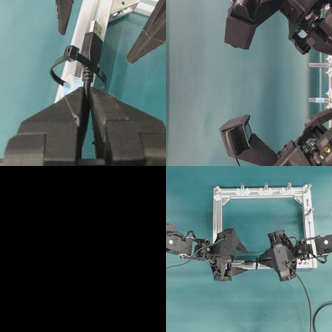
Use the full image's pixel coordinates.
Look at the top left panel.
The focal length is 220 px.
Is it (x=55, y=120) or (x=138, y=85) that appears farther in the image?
(x=138, y=85)

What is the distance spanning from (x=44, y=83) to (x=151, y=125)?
6.19 inches

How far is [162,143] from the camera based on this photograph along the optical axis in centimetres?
7.1

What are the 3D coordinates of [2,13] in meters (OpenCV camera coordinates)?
(-0.085, -0.074, 0.237)

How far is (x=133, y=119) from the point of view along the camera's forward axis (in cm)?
8.4

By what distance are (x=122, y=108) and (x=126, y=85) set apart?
0.14 meters

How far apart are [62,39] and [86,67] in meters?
0.09

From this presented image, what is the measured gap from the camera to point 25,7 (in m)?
0.24

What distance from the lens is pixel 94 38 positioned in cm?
16.3

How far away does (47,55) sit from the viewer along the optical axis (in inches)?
9.14

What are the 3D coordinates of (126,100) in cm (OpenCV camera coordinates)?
(4.5, 1.8, 23.4)

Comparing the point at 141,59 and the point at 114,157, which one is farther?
the point at 141,59

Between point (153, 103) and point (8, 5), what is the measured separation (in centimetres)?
18.7

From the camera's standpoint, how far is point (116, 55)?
9.75 inches

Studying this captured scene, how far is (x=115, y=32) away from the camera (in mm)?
256

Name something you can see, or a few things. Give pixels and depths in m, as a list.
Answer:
- pale-blue fitting (74, 84): 0.189 m

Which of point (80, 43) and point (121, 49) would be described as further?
point (121, 49)

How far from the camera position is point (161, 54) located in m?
0.26
